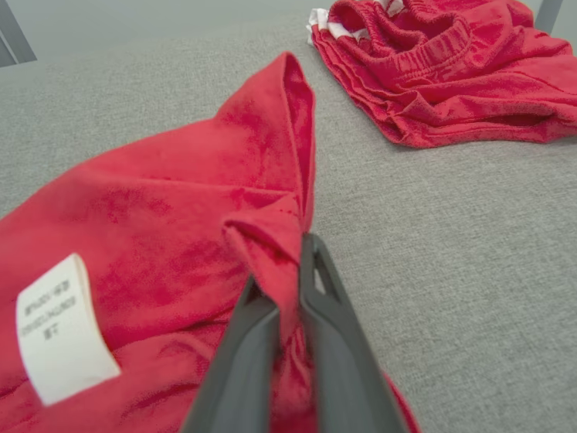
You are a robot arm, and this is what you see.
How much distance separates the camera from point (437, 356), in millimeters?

approximately 143 millimeters

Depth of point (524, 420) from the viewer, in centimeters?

approximately 12.9 centimeters

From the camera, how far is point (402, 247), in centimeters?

approximately 17.3 centimeters

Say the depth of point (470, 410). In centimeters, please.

approximately 13.2 centimeters

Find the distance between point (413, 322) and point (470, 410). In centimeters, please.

approximately 3.5 centimeters

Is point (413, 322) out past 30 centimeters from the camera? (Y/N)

N

